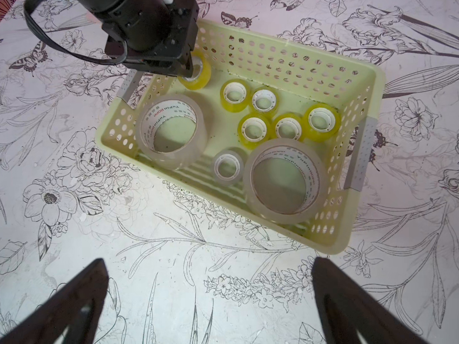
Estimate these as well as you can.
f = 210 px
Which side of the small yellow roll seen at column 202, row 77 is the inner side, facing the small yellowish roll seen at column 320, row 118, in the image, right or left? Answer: Right.
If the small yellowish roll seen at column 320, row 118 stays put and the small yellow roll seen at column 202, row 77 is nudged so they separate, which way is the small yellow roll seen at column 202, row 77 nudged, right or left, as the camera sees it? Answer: Left.
